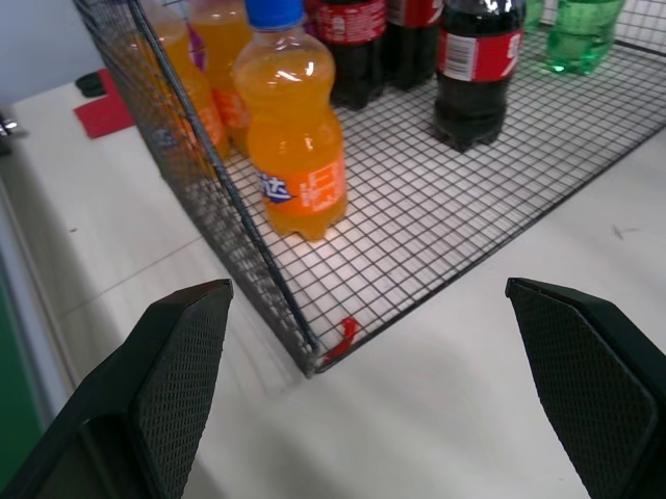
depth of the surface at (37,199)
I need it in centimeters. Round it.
The surface at (37,199) sits about 36 centimeters away.
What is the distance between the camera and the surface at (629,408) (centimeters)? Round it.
I'd estimate 6 centimeters.
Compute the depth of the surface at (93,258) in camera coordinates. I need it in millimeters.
I'd estimate 306 millimeters.
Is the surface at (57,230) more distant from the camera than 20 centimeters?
yes
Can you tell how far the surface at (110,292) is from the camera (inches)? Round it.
The depth is 11 inches.
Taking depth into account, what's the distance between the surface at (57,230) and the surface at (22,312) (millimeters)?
~164 millimeters
